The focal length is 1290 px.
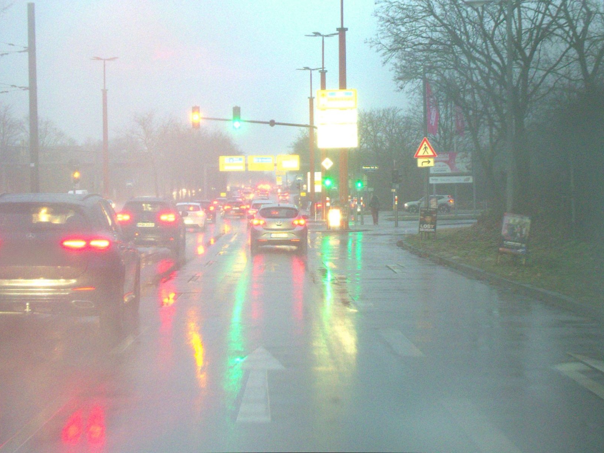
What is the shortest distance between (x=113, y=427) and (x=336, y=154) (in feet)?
171

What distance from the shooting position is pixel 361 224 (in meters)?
65.3

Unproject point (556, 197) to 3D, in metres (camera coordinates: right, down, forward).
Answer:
(9.31, -1.05, 47.30)

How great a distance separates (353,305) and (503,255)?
1287 inches

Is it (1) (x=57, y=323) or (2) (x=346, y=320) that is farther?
(2) (x=346, y=320)

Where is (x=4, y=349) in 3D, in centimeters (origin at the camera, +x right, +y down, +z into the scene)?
(-311, 128, 1355)

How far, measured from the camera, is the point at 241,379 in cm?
6510

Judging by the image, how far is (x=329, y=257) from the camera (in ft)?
215

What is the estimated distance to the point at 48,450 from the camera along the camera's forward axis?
13.6 m

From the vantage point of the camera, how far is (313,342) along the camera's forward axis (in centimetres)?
6543

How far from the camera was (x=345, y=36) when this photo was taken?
64736 millimetres

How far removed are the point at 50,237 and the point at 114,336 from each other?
1244 millimetres

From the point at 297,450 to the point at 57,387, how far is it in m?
52.1

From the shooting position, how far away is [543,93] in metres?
45.9

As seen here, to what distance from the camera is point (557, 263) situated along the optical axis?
1141 inches

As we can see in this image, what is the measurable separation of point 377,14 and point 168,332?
171 feet

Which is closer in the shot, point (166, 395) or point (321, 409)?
point (166, 395)

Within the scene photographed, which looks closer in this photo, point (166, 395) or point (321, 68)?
point (166, 395)

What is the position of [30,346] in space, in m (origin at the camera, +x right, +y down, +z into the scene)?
(-2.85, 1.25, 13.58)

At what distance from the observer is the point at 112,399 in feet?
45.0

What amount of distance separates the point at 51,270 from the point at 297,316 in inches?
2043

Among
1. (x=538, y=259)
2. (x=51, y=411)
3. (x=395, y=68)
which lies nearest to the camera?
(x=51, y=411)

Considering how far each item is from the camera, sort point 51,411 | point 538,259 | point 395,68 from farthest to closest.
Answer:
1. point 395,68
2. point 538,259
3. point 51,411
